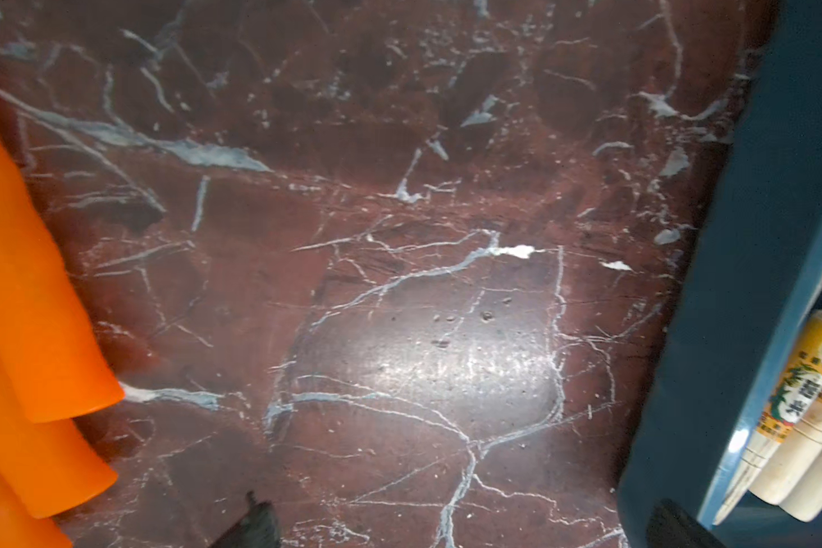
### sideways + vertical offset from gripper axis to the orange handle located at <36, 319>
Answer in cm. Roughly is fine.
16 left, 2 up

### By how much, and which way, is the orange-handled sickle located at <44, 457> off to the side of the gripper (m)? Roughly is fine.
0.17 left

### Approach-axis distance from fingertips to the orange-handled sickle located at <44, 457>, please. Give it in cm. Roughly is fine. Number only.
5

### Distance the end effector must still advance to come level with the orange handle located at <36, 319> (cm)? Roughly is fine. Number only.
6

